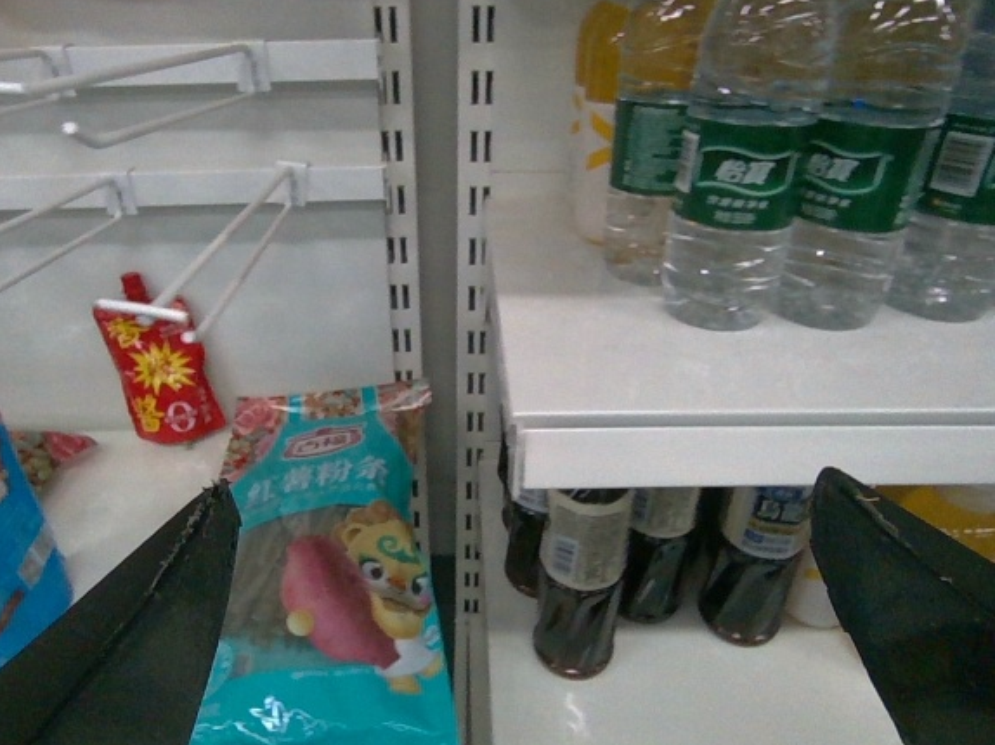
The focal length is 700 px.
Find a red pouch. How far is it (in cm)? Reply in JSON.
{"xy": [169, 392], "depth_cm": 69.5}
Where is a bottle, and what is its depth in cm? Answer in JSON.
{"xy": [758, 89], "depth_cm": 33.9}
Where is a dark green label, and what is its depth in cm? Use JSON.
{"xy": [862, 172], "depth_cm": 35.5}
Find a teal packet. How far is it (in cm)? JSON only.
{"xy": [330, 669], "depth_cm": 44.4}
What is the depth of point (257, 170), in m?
0.60
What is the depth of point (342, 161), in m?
0.61
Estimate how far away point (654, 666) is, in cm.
55.3
